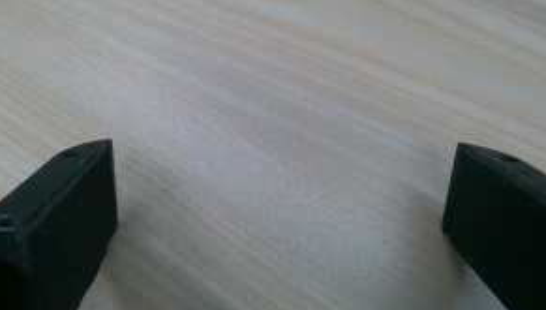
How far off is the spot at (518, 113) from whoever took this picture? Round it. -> About 5 inches from the camera.
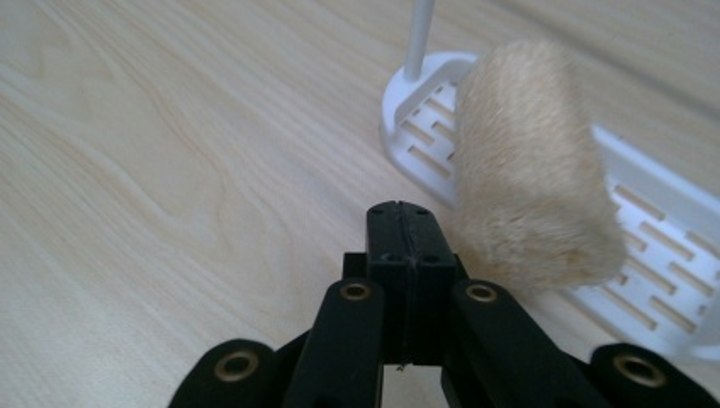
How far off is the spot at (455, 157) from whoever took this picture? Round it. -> About 5 inches from the camera.
